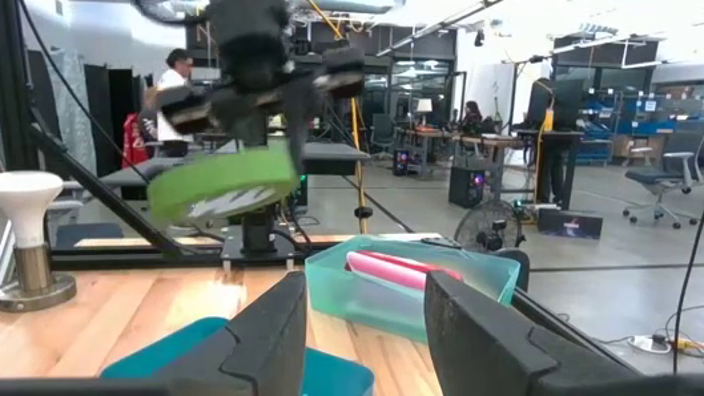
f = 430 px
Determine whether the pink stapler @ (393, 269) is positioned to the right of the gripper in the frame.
Yes
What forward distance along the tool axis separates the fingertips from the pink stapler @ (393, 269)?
39.2 centimeters
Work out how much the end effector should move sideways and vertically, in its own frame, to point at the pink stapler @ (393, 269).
Right by 7.0 centimeters; down by 20.1 centimeters
